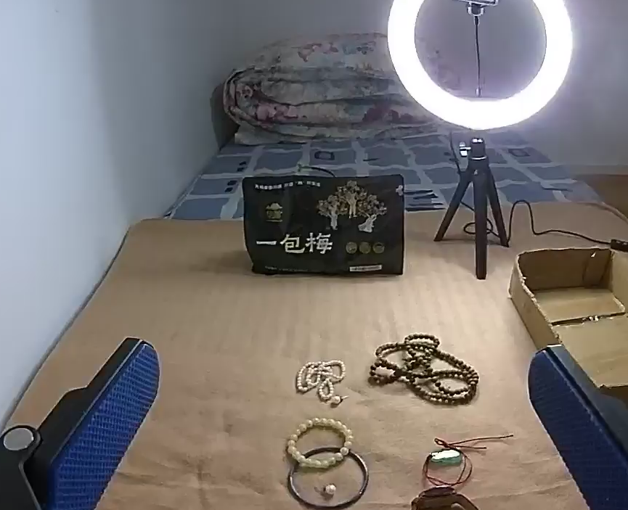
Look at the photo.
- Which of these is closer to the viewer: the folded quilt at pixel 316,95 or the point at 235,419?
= point at 235,419
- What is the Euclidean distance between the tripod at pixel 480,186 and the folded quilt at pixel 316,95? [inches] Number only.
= 32.5
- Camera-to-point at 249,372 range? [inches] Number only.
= 19.5
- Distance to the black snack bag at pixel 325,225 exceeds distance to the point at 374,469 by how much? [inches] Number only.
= 10.9
